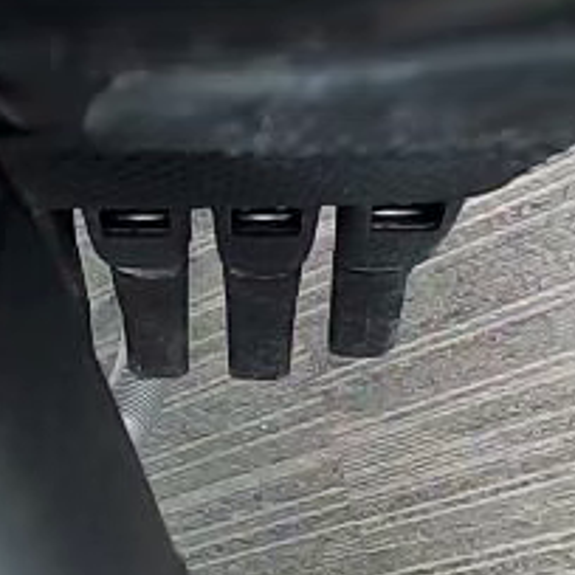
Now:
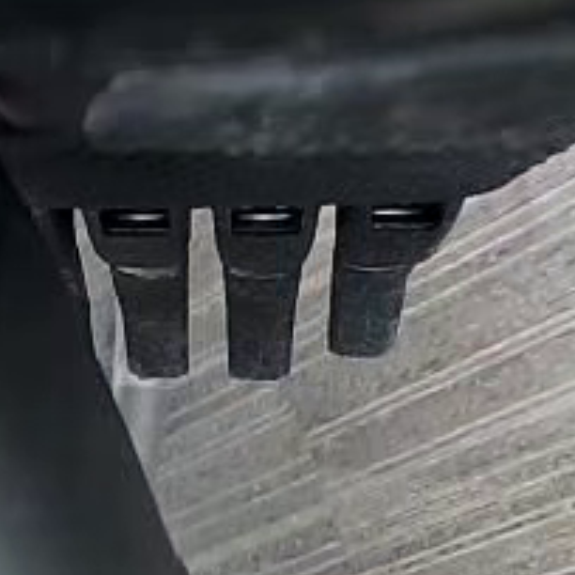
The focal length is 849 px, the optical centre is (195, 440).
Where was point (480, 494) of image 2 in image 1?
[490, 450]
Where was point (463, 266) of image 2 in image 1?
[495, 217]
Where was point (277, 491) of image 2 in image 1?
[284, 431]
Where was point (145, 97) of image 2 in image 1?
on the gripper
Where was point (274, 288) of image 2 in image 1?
on the gripper
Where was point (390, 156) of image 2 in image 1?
on the gripper
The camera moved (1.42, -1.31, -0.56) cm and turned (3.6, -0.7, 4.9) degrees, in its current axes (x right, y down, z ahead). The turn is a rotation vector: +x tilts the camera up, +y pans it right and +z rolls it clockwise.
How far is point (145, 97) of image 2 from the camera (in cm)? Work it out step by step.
Match in image 1: it moves with the camera, so can't triangulate
Depth by eye: about 5.6 cm
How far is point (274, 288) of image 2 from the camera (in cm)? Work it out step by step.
Match in image 1: it moves with the camera, so can't triangulate
Depth by eye: about 15.0 cm
